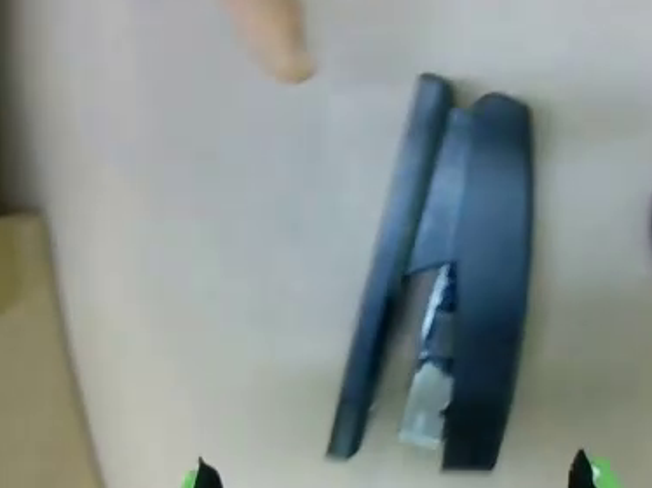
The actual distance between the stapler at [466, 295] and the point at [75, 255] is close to sixteen centimetres.
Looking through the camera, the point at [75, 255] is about twenty-five centimetres away.
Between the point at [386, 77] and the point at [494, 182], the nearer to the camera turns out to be the point at [494, 182].
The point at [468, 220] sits eighteen centimetres from the camera.
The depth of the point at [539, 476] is twenty-one centimetres.
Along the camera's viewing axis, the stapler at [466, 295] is eighteen centimetres out.
